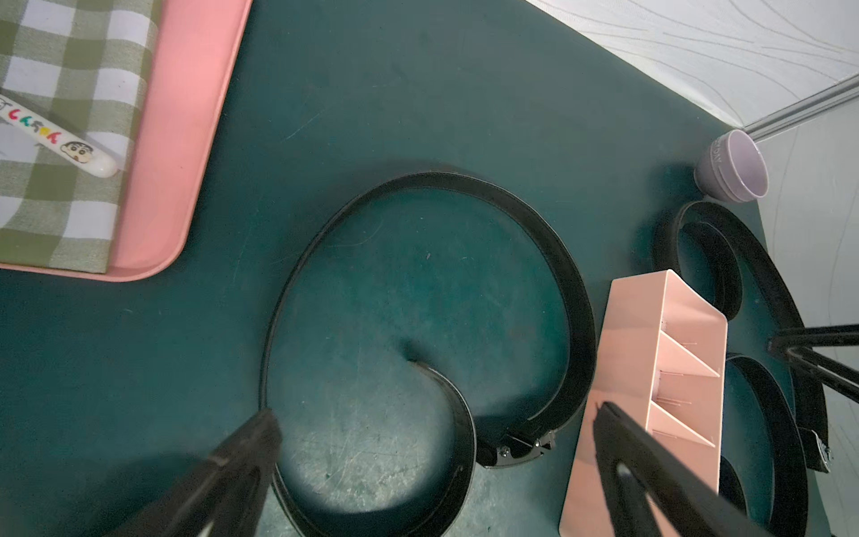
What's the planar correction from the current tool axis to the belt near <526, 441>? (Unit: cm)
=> right: 9.3, then down: 17.6
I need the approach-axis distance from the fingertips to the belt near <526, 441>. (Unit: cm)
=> 11.6
